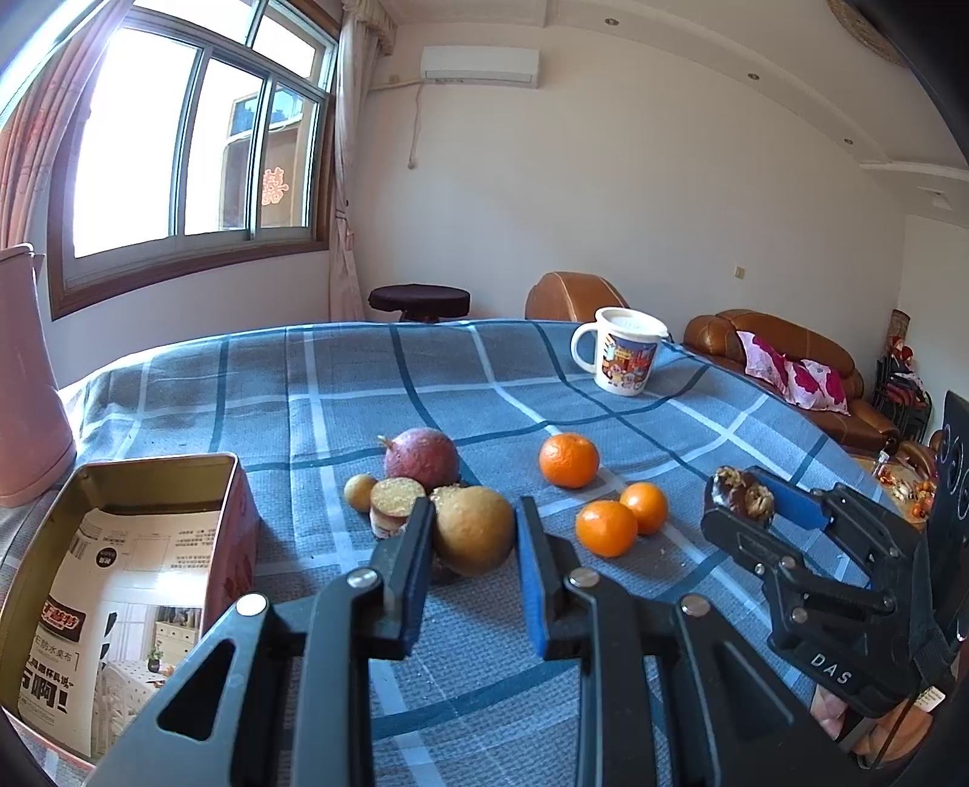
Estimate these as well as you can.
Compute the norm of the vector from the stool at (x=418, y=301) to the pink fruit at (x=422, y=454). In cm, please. 188.8 centimeters or so.
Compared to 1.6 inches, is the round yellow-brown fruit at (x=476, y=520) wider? no
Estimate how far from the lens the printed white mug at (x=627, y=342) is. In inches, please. The camera is 16.6 inches from the printed white mug at (x=627, y=342).
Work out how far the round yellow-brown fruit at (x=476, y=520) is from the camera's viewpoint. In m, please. It's about 0.103 meters away.
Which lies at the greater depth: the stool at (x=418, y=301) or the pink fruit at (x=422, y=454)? The stool is farther.
